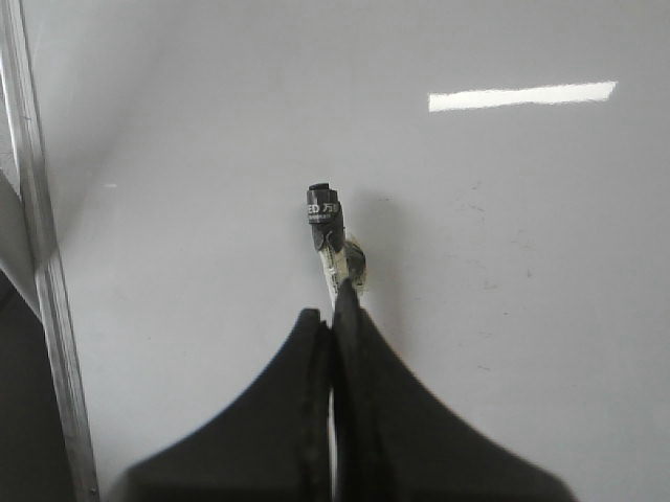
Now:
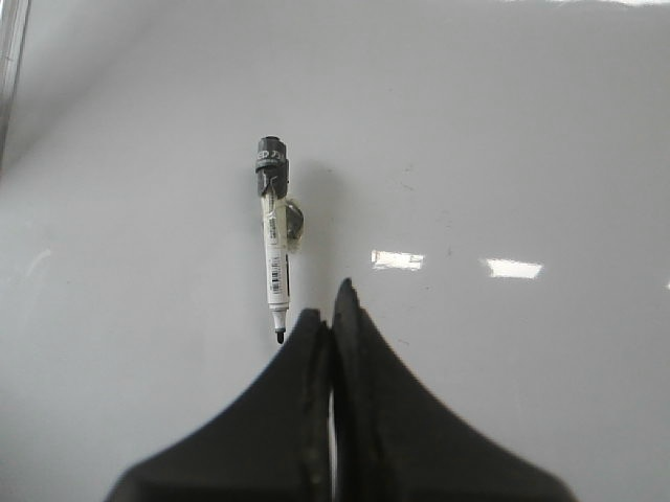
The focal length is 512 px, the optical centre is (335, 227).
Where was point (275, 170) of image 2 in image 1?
[329, 225]
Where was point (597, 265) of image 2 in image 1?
out of view
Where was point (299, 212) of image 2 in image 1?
[361, 254]
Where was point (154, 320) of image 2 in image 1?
[236, 365]
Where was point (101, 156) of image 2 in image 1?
[147, 212]
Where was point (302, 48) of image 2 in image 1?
[336, 56]
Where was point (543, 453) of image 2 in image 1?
[632, 457]
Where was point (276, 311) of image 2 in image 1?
hidden
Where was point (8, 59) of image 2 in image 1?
[27, 118]
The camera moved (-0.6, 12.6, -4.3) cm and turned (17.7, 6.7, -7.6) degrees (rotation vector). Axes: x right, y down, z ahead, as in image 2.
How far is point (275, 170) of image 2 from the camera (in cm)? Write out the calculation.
In image 1: (329, 225)
Lens distortion: small
With the camera's turn undone = (329, 225) rotated by (-17.7, -6.7, 7.6) degrees = (256, 384)
Shift in y = 384 - 170 = 214 px
Pixels from centre = 384 - 227 = 157 px
Depth = (focal length · move down - pixels from centre · move ahead) / shift = (512 · 12.6 - 157 · (-4.3)) / 214 = (6451.2 - (-675.1)) / 214 = 7126.3 / 214 = 33.3 cm
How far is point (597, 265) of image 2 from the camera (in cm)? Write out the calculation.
In image 1: out of view, so can't triangulate
Depth by eye ≈ 35.6 cm
